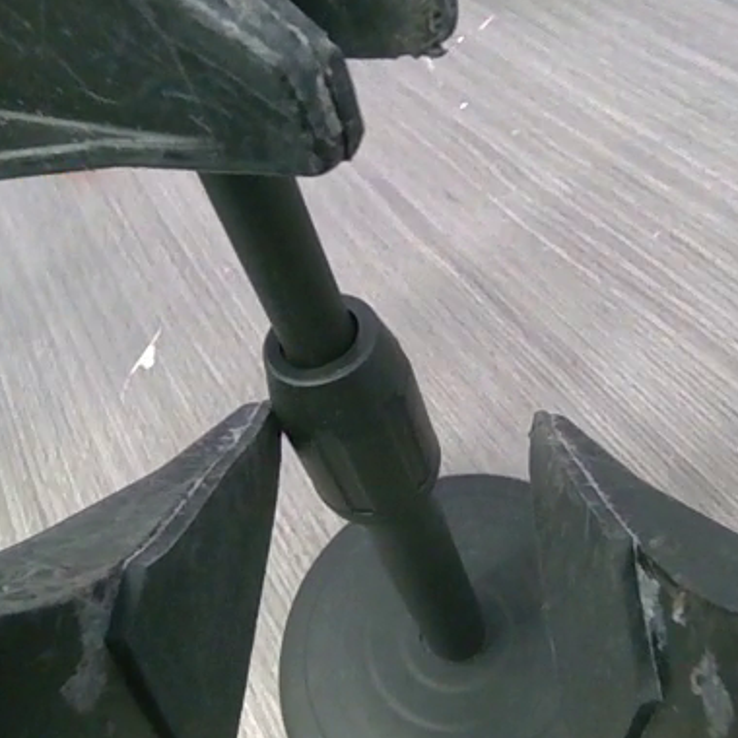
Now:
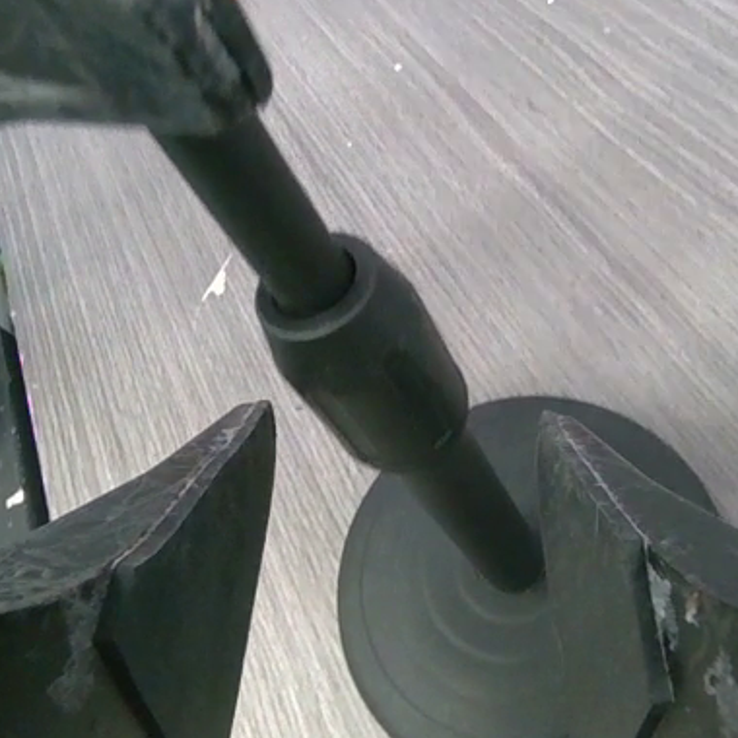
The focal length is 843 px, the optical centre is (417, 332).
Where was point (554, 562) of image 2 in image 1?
on the gripper
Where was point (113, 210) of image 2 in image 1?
[37, 288]
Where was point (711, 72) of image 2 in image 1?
[608, 170]
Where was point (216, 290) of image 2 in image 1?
[145, 363]
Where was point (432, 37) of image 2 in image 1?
hidden
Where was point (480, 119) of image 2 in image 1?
[402, 207]
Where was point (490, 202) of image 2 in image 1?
[413, 281]
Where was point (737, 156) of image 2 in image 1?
[633, 241]
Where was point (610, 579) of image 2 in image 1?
on the gripper
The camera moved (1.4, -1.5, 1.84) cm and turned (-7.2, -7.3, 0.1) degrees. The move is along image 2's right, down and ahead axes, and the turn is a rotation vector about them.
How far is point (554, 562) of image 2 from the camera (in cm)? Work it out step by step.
Match in image 1: it moves with the camera, so can't triangulate
Estimated depth ≈ 12.2 cm
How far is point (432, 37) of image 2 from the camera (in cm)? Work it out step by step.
Match in image 1: hidden, so can't triangulate
Estimated depth ≈ 38.1 cm
